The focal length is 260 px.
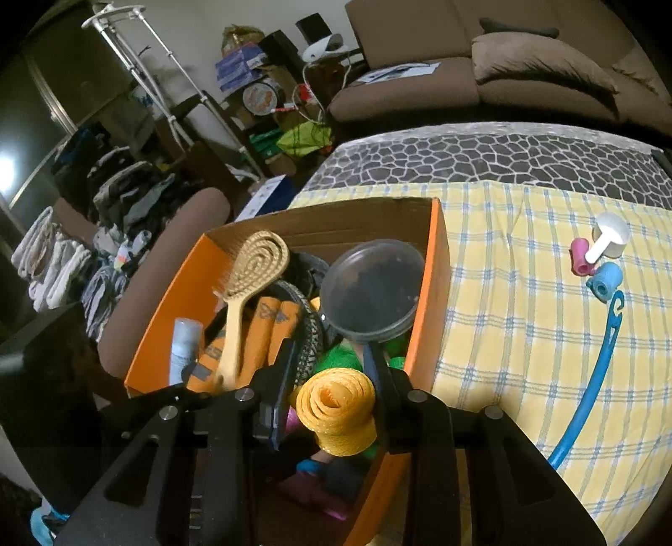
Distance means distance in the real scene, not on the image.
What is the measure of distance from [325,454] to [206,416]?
0.496ft

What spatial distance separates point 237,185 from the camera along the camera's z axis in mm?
856

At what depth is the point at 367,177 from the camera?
39.5 cm

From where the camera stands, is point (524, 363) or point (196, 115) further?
point (196, 115)

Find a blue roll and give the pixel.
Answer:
(605, 281)

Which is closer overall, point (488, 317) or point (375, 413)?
point (375, 413)

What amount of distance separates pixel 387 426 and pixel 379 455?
35 millimetres

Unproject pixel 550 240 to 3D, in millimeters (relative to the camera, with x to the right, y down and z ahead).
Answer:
(224, -39, 190)

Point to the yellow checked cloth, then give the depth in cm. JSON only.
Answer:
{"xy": [503, 294], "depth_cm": 18.7}

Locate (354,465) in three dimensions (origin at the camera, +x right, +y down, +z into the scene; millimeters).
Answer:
(17, 131, 146)

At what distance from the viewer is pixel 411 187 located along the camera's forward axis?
0.33 meters

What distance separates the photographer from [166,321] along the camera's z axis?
0.895 ft

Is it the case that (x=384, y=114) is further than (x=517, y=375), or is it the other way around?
(x=384, y=114)

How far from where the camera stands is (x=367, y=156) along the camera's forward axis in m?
0.44

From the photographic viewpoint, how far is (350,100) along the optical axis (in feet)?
2.76

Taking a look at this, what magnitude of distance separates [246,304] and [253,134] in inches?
65.19

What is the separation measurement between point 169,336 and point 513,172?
49.8 cm

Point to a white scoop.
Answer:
[609,238]

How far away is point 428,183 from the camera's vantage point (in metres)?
0.32

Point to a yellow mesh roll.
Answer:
[337,410]

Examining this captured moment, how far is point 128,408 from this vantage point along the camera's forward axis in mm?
113

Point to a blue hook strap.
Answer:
(597,369)

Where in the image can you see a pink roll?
(578, 263)
